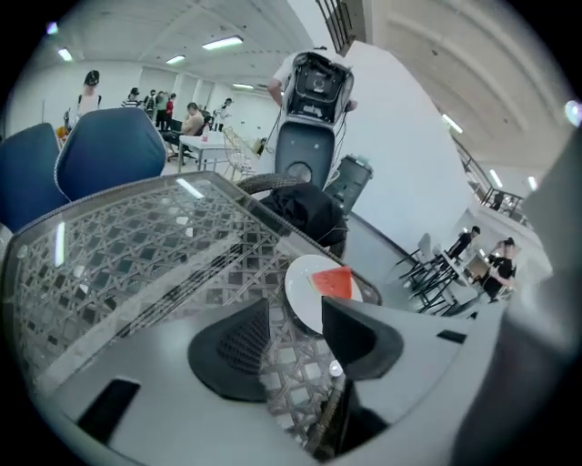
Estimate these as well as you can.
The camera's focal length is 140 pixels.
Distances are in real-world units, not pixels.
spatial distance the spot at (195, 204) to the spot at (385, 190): 10.6 ft.
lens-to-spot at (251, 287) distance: 0.7 ft.
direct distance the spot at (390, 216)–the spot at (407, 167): 3.6 ft.
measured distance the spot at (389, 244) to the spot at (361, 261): 5.1 ft.
